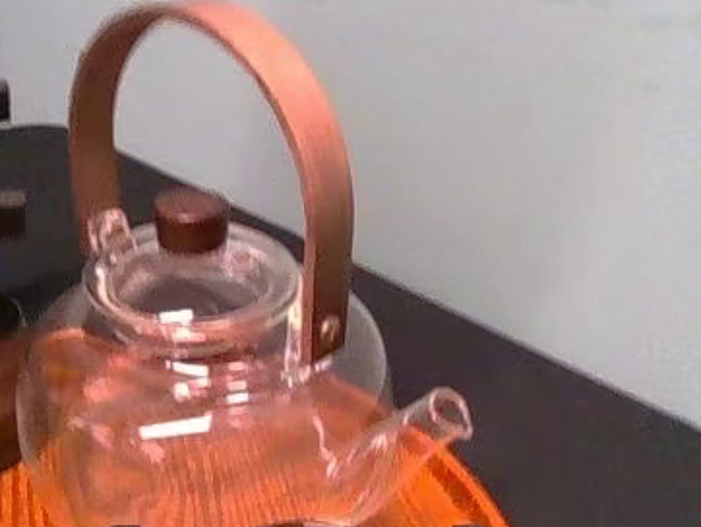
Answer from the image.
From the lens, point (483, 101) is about 43 cm away.
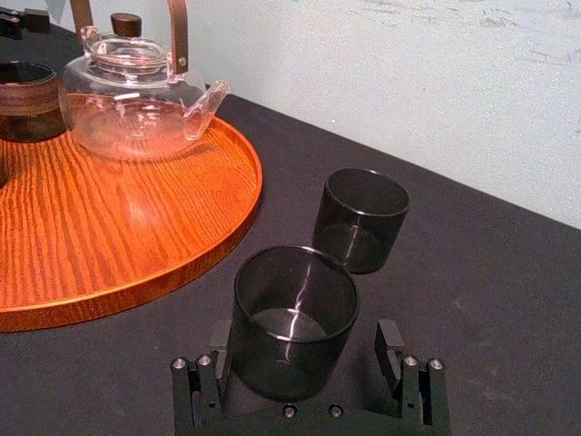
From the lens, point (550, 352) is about 25 cm away.
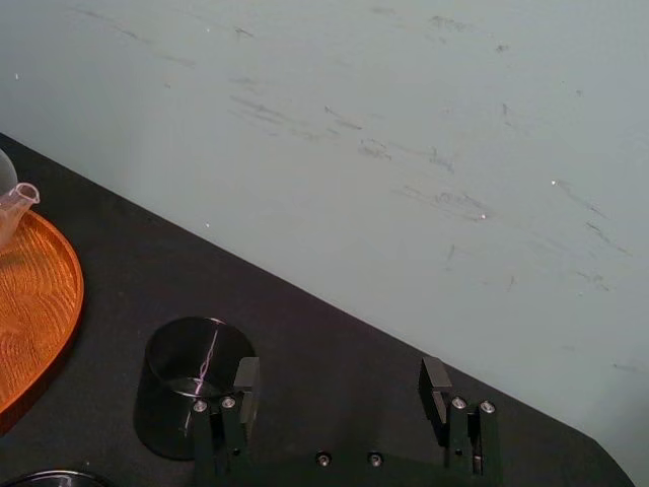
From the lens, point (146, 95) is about 43 cm away.
